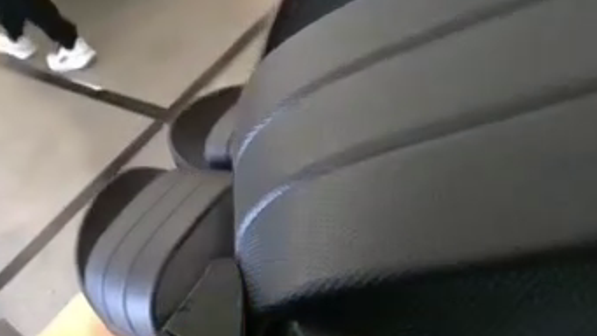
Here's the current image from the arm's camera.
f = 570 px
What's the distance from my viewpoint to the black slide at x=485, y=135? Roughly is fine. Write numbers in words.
nine centimetres
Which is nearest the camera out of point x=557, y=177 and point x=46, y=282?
point x=557, y=177
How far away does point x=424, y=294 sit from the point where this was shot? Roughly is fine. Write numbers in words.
eight centimetres
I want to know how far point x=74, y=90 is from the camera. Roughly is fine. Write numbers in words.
two hundred forty-eight centimetres
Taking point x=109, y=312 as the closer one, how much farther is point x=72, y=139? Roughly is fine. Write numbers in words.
one hundred ninety-four centimetres
